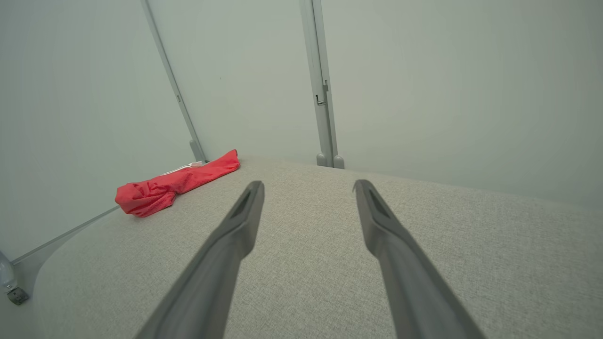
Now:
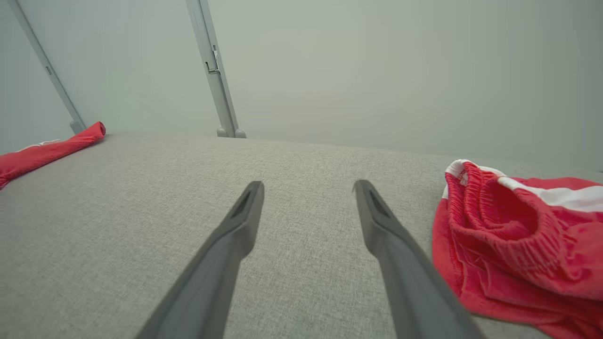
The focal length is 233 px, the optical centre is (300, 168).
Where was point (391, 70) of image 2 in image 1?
[529, 104]
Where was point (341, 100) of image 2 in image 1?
[461, 133]
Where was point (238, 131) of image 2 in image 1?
[337, 157]
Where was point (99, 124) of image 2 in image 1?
[234, 151]
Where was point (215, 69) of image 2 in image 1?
[323, 101]
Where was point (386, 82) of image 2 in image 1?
[521, 117]
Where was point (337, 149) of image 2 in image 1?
[486, 196]
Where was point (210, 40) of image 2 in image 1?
[322, 75]
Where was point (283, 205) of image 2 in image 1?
[458, 261]
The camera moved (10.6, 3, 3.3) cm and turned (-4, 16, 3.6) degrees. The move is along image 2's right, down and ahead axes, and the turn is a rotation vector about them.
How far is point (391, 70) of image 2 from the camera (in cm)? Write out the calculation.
Same point in image 1: (529, 104)
Lens distortion: too large to triangulate
Estimated depth ≈ 49.8 cm
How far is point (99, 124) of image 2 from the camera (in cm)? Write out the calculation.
Same point in image 1: (234, 151)
Lens distortion: too large to triangulate
Estimated depth ≈ 48.0 cm
